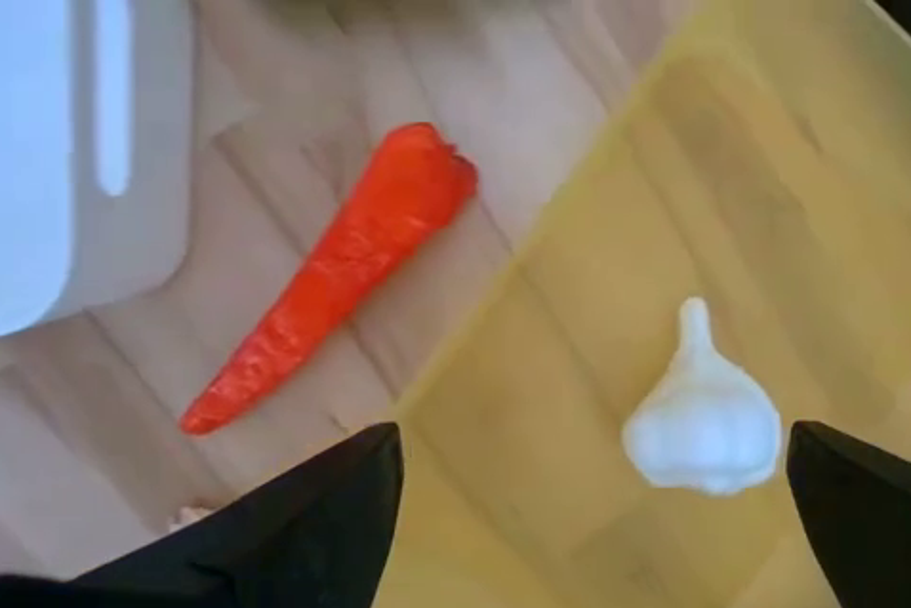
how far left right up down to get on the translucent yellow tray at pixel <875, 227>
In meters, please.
right: 0.133 m, up: 0.010 m
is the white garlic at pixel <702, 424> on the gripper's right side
yes
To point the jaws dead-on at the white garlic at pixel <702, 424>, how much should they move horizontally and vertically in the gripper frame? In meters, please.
right: 0.047 m, down: 0.044 m
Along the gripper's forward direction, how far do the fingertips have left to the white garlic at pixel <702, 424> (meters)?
about 0.094 m
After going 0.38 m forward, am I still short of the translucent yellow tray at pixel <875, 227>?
no
